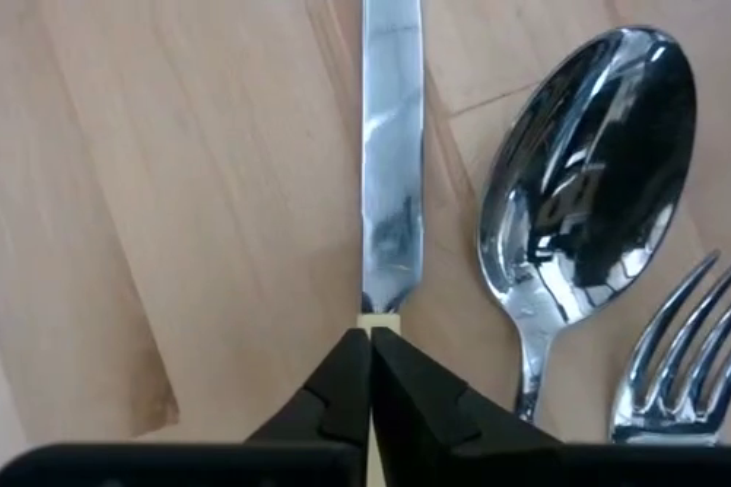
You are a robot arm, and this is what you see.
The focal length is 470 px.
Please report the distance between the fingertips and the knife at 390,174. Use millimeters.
42mm.

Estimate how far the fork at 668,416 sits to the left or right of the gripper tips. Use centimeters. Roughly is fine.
That's 7cm right.

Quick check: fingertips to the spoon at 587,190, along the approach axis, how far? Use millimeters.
Something like 10mm.

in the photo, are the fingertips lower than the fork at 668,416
No.

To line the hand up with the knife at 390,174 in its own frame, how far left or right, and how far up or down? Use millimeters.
You'd move 6mm right and 35mm up.

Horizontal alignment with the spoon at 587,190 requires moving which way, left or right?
From what I can see, right.

